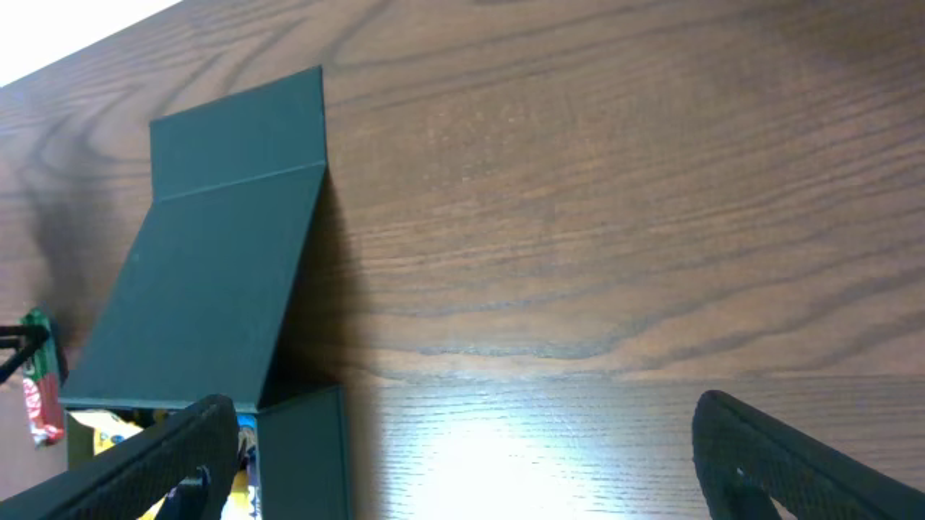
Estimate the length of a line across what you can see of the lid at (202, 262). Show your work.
True span ≈ 25.5 cm
Edges: (157, 406), (257, 88)
Span in pixels = √((257 − 157)² + (406 − 88)²) = 333 px
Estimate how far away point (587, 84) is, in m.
0.283
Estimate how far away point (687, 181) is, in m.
0.260
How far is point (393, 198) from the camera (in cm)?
33.4
